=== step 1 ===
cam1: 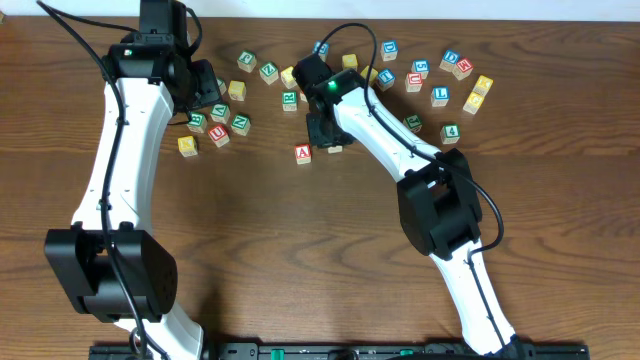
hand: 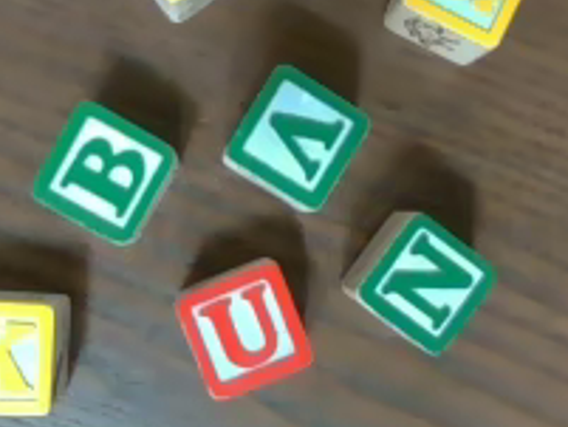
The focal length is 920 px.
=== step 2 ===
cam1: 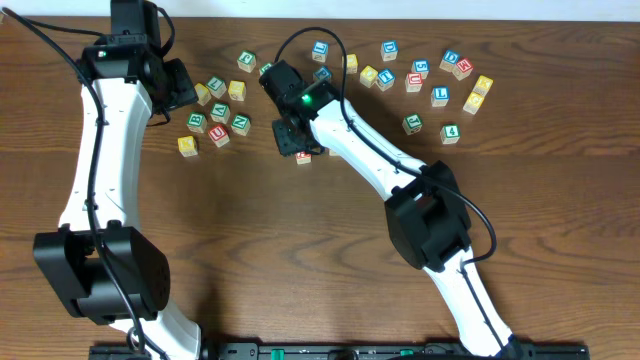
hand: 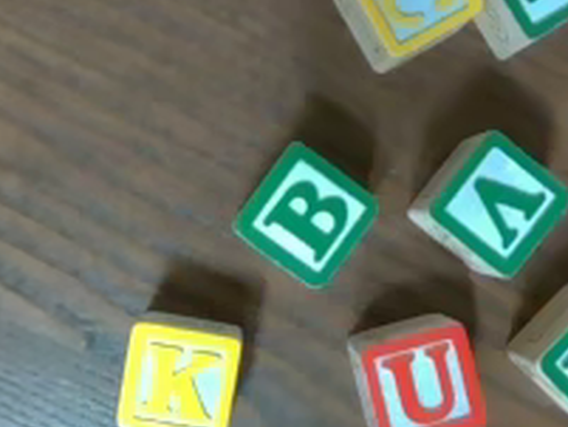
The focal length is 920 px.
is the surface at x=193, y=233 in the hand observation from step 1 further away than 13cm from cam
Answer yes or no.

Yes

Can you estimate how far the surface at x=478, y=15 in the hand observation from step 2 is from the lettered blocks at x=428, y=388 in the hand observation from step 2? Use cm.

11.2cm

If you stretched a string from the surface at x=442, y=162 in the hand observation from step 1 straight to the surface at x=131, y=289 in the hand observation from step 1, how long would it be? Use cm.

10.2cm

